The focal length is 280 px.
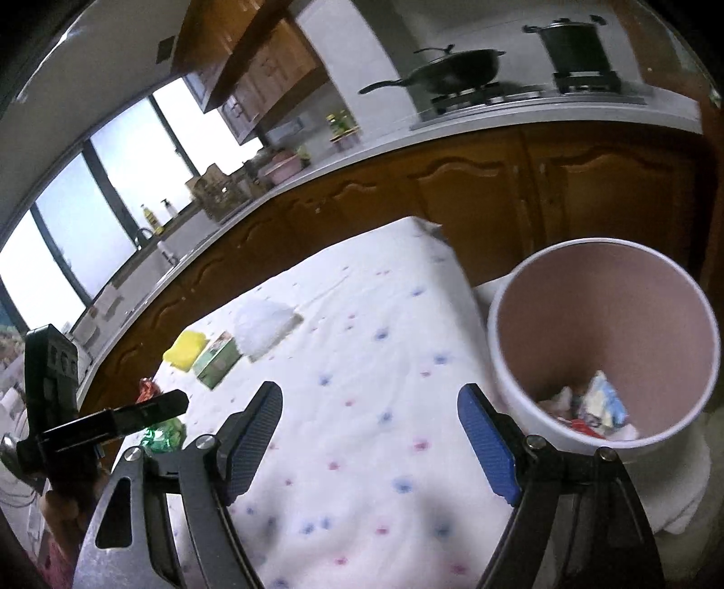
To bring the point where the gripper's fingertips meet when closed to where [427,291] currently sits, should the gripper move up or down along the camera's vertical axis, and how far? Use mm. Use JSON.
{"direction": "up", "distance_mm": 57}

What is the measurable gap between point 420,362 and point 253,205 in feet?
5.16

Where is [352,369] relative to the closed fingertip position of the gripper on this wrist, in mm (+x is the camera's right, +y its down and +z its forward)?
(-15, 19, 132)

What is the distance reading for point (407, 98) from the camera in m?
0.84

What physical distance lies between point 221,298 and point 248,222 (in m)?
0.45

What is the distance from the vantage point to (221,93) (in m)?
1.29

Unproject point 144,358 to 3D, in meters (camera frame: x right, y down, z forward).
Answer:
(-1.186, 0.253, 1.118)

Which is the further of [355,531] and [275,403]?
[355,531]

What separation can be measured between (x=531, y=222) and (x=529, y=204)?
0.175 ft

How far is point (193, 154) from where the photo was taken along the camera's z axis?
160.9cm

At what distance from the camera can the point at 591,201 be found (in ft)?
1.51

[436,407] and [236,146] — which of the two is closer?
[436,407]

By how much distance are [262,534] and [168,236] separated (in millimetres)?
1964

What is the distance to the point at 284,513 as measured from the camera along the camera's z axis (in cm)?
16.9

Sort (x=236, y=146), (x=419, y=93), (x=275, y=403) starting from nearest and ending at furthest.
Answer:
(x=275, y=403), (x=419, y=93), (x=236, y=146)

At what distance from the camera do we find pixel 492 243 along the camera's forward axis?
2.516ft

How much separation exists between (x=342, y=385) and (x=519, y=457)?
20.0 cm

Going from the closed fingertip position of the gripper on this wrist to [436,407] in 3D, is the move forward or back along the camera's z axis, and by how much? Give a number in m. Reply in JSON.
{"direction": "forward", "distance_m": 0.062}

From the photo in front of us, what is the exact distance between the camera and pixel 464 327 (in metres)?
0.24

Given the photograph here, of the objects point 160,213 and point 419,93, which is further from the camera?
point 160,213

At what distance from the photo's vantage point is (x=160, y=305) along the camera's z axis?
1.17 m

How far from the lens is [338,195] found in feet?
3.53

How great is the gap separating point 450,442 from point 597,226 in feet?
2.19

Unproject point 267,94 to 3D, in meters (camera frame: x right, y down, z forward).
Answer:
(-0.576, -1.248, 1.165)

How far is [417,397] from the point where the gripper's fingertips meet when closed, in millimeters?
90

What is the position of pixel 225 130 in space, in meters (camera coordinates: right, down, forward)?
(-1.139, -1.446, 1.671)

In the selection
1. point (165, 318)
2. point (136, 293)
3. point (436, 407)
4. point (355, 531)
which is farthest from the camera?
point (136, 293)
